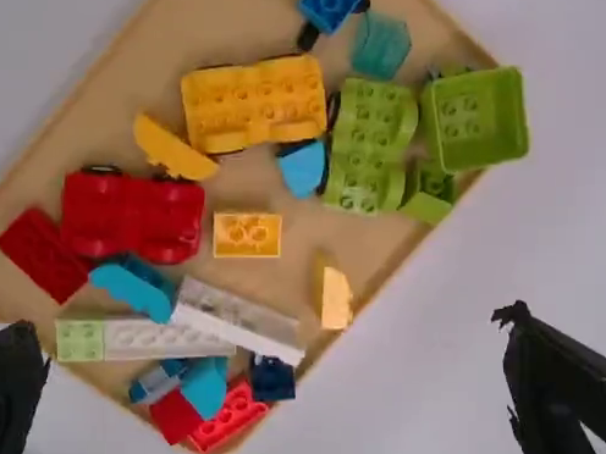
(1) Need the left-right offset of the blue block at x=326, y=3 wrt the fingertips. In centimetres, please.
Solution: Right: 4 cm.
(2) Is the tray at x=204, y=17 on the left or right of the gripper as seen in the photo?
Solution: Left.
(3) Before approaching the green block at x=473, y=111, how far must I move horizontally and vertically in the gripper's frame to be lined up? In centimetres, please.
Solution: Right: 14 cm; down: 4 cm.
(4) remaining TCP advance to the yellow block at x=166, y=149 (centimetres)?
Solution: 22 cm.
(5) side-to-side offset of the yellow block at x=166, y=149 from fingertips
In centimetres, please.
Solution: Left: 7 cm.
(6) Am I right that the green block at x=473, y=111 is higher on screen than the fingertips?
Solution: Yes.
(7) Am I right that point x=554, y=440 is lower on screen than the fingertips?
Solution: Yes.
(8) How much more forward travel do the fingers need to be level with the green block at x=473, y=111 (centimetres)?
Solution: 25 cm.
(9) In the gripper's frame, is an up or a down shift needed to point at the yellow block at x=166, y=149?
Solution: Down.
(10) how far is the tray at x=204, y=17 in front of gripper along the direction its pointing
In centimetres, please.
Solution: 28 cm.
